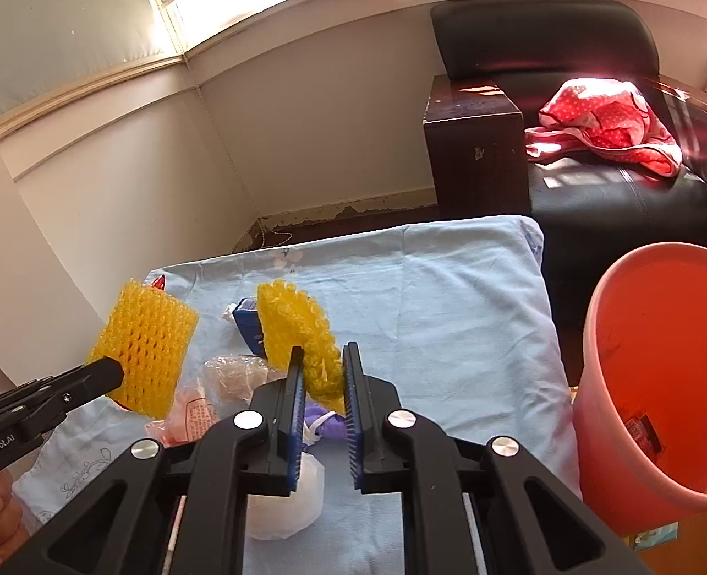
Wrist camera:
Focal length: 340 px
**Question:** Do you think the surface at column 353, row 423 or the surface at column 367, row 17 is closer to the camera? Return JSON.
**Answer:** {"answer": "surface at column 353, row 423"}

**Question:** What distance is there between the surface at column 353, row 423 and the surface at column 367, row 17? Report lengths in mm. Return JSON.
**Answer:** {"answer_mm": 1278}

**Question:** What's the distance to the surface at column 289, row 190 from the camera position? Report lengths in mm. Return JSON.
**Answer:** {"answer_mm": 1495}

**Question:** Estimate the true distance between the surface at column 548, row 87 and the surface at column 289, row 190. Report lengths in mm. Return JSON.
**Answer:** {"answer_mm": 1166}

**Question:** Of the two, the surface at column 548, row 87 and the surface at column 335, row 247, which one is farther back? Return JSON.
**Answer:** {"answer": "surface at column 548, row 87"}

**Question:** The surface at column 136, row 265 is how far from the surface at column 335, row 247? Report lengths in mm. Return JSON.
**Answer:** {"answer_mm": 901}

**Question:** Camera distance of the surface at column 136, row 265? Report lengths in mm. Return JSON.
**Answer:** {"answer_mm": 965}

